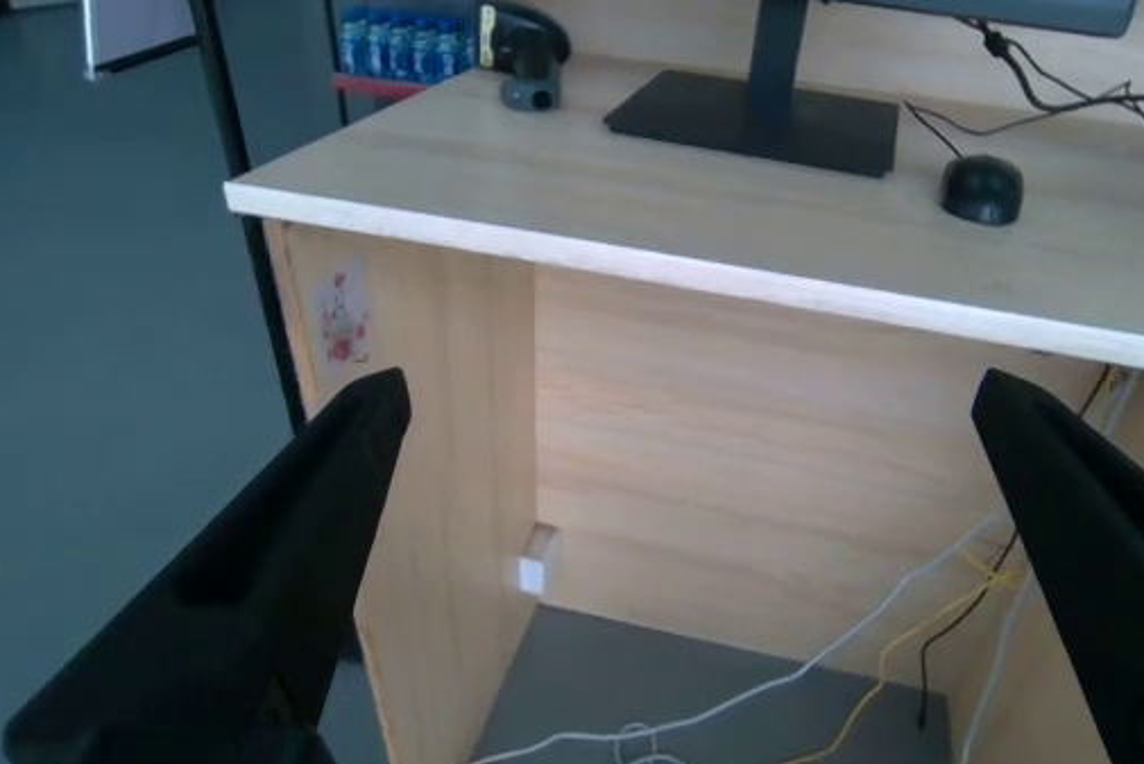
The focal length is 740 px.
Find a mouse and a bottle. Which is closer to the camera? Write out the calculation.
Mouse: pixel (984, 182), depth ~ 51.1 cm
Bottle: pixel (399, 53), depth ~ 180.1 cm
Depths: 51.1 < 180.1
Answer: mouse
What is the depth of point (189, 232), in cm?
222.5
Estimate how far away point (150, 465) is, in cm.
163.7
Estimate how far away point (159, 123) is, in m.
2.673
